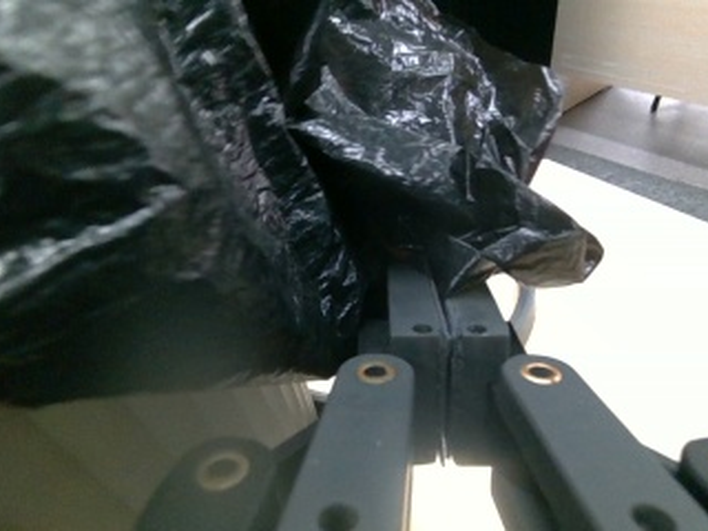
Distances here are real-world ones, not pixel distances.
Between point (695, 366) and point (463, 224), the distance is 298 mm.
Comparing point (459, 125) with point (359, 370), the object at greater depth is point (459, 125).
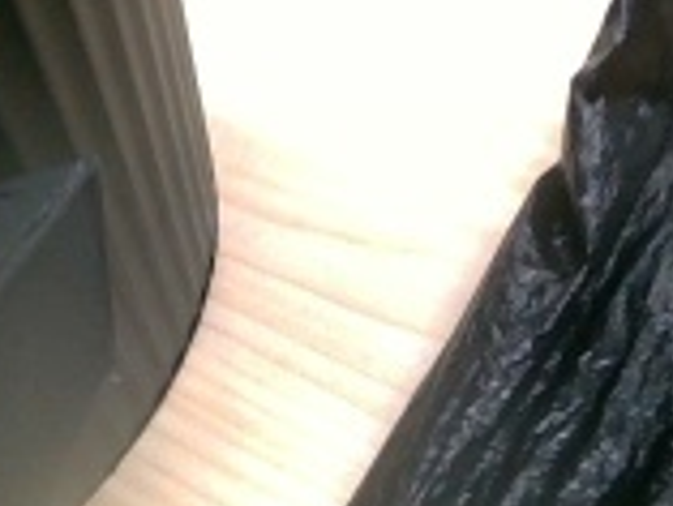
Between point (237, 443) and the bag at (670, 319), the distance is 98 mm.
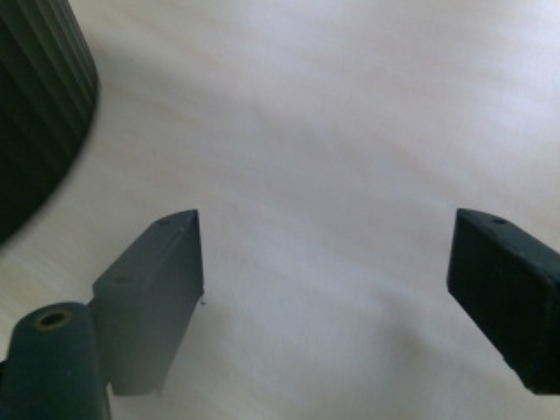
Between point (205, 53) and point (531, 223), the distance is 164 mm.
